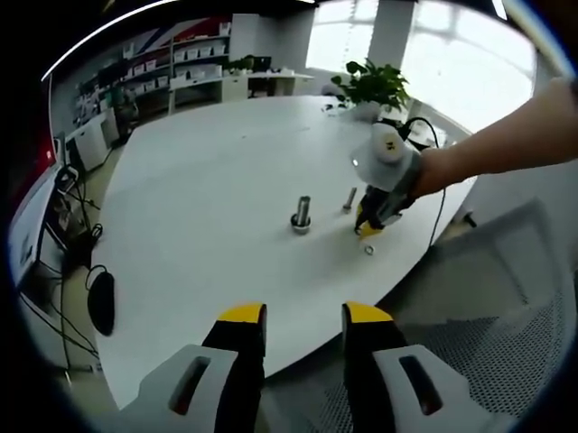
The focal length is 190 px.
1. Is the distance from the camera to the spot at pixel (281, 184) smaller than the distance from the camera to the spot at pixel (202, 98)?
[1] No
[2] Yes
[2] Yes
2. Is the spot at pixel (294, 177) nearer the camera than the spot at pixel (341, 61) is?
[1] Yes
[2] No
[1] Yes
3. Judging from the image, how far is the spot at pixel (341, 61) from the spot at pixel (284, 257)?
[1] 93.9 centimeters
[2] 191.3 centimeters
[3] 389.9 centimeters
[3] 389.9 centimeters
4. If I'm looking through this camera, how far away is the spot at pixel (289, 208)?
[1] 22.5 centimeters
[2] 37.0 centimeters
[2] 37.0 centimeters
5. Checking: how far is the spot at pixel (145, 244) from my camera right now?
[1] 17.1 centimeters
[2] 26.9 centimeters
[2] 26.9 centimeters
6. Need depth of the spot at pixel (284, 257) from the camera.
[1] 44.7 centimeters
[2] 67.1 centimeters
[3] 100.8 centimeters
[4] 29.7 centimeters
[4] 29.7 centimeters
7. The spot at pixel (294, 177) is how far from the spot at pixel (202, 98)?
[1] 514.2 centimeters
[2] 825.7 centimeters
[1] 514.2 centimeters
